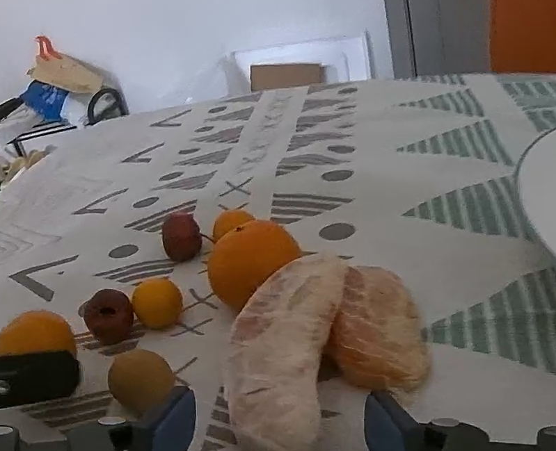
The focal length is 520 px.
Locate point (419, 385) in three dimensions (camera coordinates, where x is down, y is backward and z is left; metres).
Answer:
(0.057, -0.175, -0.051)

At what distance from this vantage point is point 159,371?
18.7cm

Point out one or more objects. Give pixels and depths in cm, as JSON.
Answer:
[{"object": "brownish fruit", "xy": [142, 380], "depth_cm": 18.4}, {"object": "peeled pomelo segment", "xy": [288, 347], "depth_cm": 17.8}]

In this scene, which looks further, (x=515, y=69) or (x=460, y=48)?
(x=460, y=48)

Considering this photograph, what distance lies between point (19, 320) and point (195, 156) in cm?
23.6

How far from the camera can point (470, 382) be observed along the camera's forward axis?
6.71 inches

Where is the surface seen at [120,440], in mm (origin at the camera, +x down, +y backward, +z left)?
(41, -91, 31)

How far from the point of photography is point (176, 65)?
1770 mm

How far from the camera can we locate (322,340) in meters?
0.181

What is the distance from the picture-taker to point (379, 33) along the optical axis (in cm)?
155.9

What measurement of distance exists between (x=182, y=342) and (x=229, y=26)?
161.0 centimetres

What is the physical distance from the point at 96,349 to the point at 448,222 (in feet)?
0.603

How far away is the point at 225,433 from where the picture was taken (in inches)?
6.92

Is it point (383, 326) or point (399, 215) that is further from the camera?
point (399, 215)

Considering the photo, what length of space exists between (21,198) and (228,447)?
0.346 meters

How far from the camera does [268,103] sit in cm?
47.5

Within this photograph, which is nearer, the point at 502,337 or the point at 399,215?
the point at 502,337

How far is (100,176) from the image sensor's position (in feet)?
1.367
